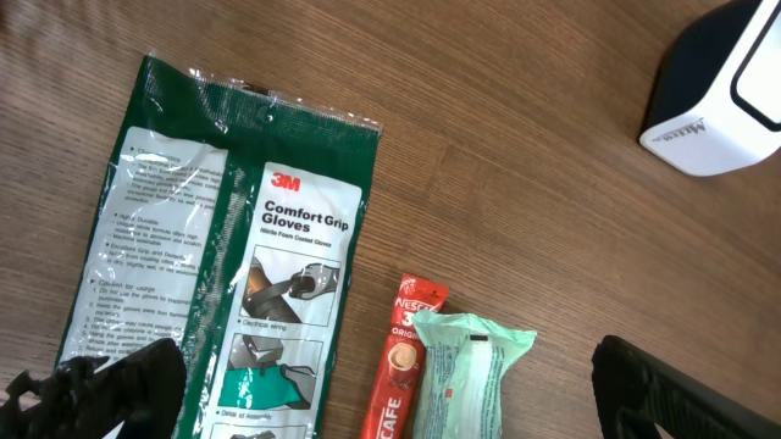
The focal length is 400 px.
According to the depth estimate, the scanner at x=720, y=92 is 28 centimetres from the camera.
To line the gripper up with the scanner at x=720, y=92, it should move 24 centimetres right and 3 centimetres up.
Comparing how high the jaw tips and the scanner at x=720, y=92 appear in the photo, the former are lower.
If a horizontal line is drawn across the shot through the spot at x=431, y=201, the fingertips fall below it.
